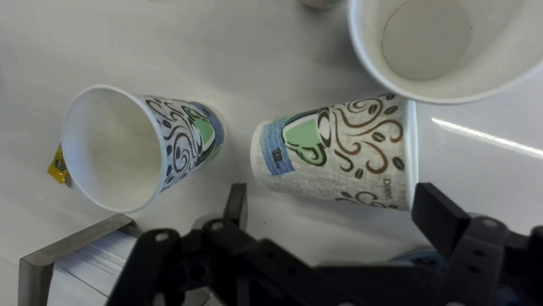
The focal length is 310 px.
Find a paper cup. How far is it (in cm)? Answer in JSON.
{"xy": [140, 139], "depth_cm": 27.6}
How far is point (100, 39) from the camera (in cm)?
33.7
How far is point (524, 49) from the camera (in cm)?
14.8
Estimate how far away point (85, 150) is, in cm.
24.0
